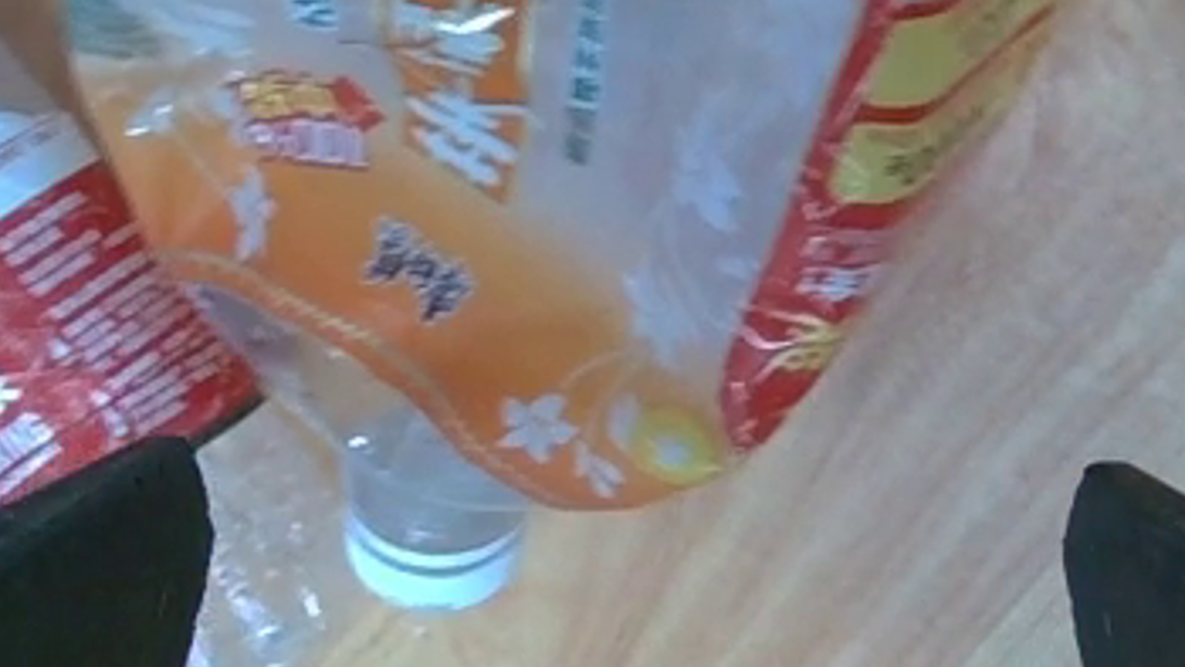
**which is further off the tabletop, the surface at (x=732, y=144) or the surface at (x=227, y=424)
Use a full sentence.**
The one that's higher is the surface at (x=732, y=144).

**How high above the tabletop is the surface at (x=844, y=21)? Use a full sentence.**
Relative to the tabletop, the height of the surface at (x=844, y=21) is 5.8 cm.

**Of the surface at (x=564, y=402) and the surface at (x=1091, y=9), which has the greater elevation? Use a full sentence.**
Of the surface at (x=564, y=402) and the surface at (x=1091, y=9), the surface at (x=564, y=402) is higher.

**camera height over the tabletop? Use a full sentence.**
The camera is 18.1 cm above the tabletop.

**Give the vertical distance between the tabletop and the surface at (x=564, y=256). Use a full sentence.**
Relative to the tabletop, the height of the surface at (x=564, y=256) is 4.0 cm.

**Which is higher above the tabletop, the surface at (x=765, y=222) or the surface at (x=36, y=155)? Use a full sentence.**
The one that's higher is the surface at (x=765, y=222).

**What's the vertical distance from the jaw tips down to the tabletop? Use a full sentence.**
To bring its tips level with the tabletop, the hand must descend 7.3 cm.

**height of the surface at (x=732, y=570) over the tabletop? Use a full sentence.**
Measured up from the tabletop, the surface at (x=732, y=570) is at 0.0 cm.

